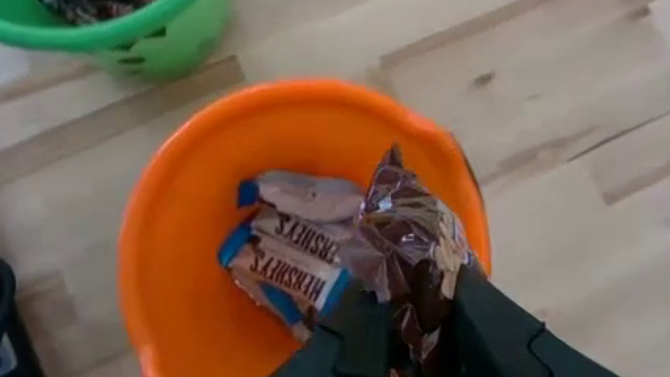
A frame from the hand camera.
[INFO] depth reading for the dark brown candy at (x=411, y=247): 93 millimetres.
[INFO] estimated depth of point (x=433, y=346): 88 millimetres.
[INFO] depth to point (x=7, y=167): 368 millimetres.
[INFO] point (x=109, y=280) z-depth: 358 millimetres.
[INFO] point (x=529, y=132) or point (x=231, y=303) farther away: Point (x=529, y=132).
